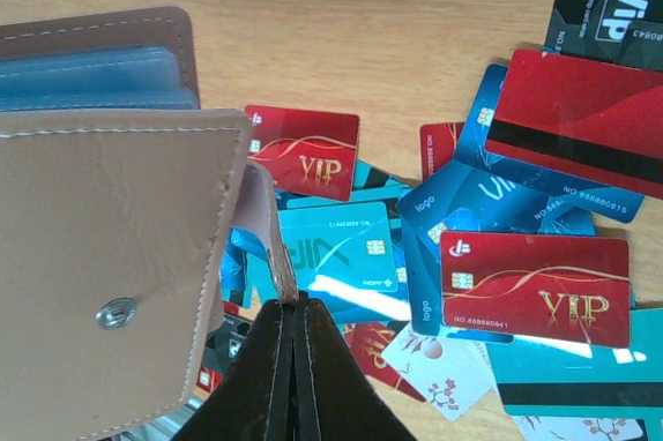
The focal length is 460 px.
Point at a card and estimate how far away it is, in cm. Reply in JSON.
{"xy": [307, 147], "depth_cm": 29.3}
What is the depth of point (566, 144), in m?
0.218
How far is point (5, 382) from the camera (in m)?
0.097
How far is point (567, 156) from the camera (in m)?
0.218
